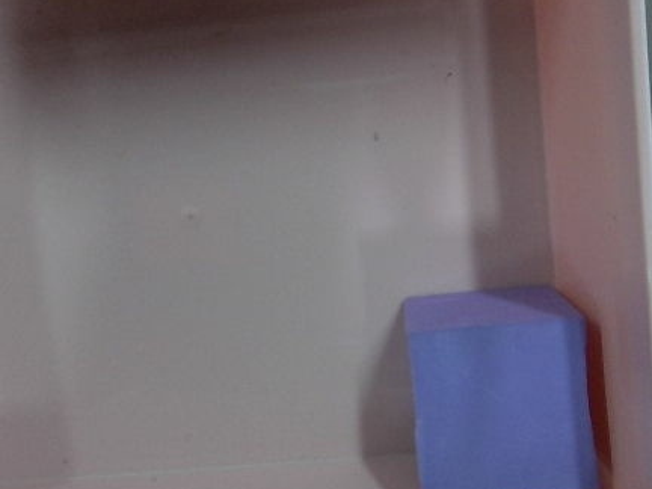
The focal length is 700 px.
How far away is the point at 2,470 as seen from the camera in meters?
0.329

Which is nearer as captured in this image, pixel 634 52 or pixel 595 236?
pixel 634 52

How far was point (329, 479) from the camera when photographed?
0.299 m

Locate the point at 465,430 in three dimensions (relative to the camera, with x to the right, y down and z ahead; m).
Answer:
(0.048, 0.064, 0.240)

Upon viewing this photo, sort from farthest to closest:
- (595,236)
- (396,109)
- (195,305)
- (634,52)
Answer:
(195,305), (396,109), (595,236), (634,52)

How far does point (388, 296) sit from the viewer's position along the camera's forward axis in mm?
299

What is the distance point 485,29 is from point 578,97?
6.3cm

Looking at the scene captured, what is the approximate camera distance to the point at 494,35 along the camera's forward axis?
11.04 inches

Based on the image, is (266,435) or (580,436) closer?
(580,436)

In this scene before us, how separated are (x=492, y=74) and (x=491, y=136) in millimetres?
26

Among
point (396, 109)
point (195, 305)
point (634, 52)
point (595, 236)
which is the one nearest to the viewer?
point (634, 52)

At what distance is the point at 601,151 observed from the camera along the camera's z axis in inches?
8.51

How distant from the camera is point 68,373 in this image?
1.049 ft

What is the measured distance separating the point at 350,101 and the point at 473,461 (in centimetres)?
14.9

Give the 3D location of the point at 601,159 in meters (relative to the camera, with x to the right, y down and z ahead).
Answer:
(0.089, -0.027, 0.217)

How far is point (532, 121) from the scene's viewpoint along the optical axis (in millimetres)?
282

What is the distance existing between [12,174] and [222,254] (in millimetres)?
97

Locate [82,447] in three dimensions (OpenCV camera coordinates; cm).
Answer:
(-10.7, 8.9, 32.3)

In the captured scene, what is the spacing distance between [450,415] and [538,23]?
0.160m

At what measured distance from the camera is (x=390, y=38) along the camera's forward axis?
286 millimetres

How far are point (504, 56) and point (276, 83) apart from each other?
96mm

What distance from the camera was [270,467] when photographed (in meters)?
0.313
